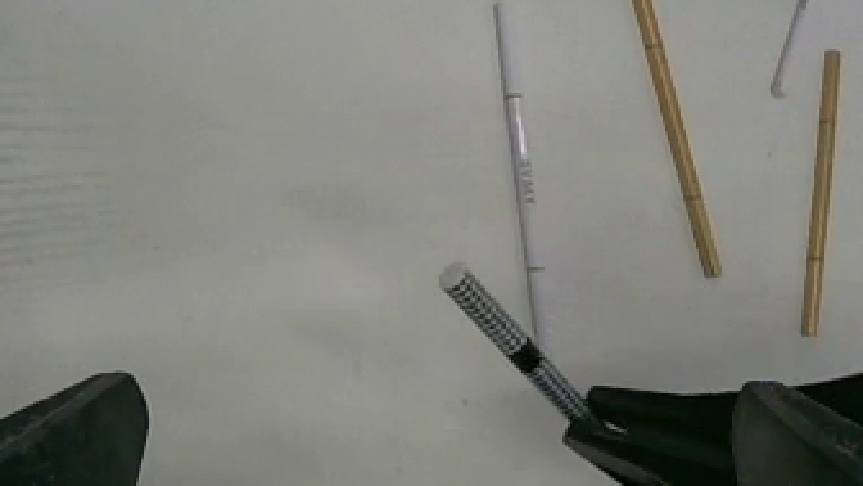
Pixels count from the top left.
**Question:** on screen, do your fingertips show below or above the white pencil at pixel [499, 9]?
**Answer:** below

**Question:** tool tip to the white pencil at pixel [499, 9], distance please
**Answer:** ~29.9 centimetres

